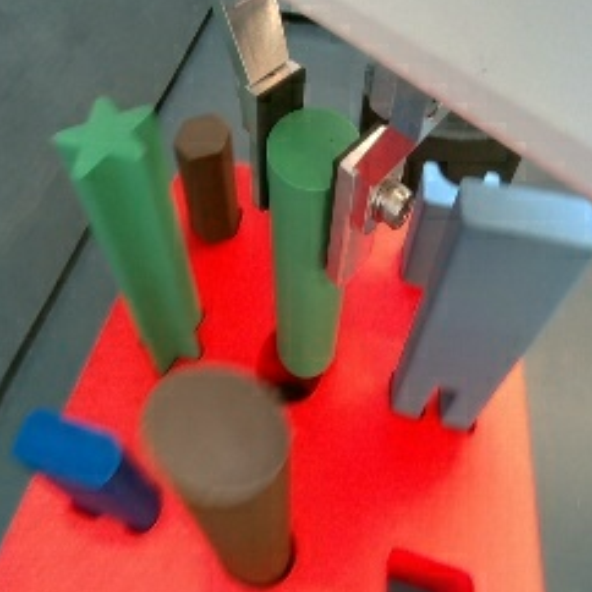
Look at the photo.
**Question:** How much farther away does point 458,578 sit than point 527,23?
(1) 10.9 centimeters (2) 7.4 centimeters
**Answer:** 1

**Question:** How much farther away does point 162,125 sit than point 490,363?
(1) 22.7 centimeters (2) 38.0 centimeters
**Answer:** 1

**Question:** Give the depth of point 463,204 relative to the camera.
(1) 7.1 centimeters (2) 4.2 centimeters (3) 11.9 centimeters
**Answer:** 3

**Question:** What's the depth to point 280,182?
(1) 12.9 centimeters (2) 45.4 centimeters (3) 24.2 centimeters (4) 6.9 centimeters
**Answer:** 1

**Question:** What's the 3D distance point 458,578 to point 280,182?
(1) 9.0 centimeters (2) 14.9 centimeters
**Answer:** 2

